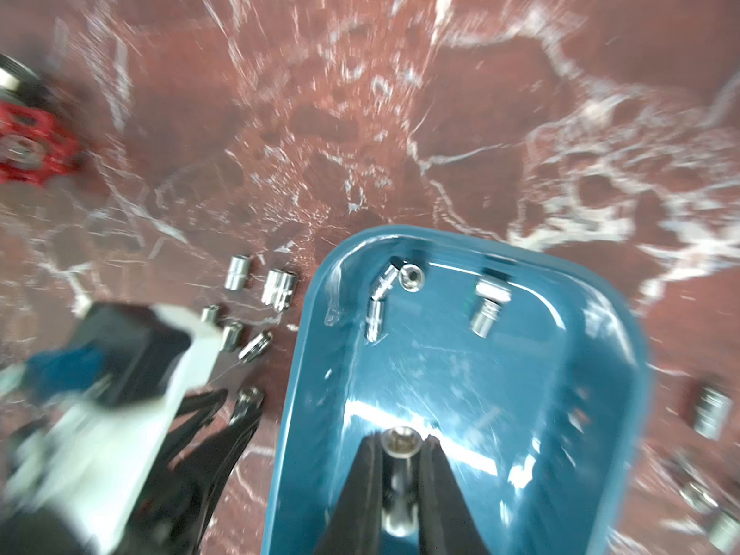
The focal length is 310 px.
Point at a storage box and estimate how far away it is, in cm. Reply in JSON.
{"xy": [466, 374], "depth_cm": 21.5}
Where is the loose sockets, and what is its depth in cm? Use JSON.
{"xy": [712, 414], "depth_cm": 18.0}
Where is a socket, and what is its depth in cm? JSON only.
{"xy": [397, 500], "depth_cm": 7.8}
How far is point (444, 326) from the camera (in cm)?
21.6
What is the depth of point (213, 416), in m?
0.258
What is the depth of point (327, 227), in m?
0.231
